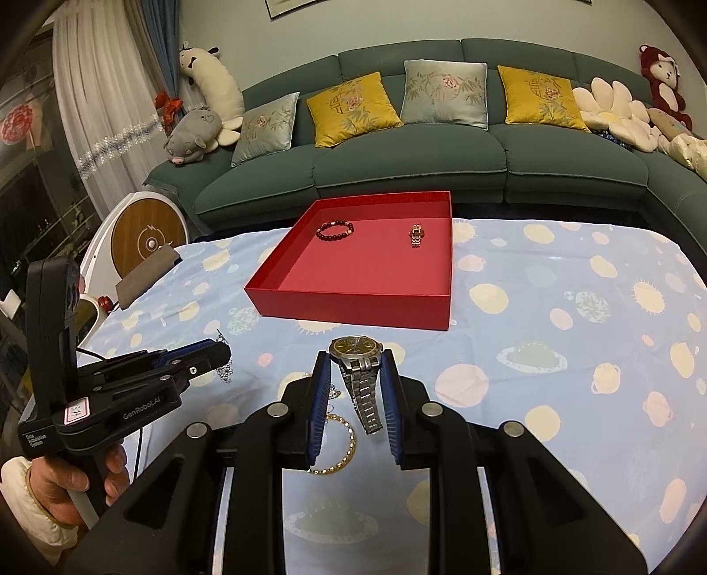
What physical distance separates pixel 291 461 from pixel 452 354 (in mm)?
215

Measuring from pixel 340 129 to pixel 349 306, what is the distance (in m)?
1.130

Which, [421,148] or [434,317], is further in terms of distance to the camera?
[421,148]

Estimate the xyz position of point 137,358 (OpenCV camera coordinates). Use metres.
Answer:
(-0.178, 0.059, 0.165)

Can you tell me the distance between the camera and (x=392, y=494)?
0.161 metres

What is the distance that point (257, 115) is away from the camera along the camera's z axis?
1273 mm

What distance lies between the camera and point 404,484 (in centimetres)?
16.5

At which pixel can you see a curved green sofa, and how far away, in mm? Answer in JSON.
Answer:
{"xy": [442, 164], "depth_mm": 810}

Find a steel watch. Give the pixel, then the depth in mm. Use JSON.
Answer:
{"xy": [360, 362], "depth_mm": 115}

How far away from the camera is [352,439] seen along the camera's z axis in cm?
20.4

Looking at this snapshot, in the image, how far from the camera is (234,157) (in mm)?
1350

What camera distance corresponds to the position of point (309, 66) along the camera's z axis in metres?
1.225

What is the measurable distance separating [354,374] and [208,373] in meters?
0.261

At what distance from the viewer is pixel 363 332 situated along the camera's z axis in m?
0.293

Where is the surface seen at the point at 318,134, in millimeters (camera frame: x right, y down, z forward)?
(-172, -747, 1182)

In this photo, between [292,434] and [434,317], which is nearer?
[292,434]

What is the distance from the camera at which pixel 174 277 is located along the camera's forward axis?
49.6cm

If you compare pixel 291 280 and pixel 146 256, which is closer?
pixel 291 280

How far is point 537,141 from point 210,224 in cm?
154.6
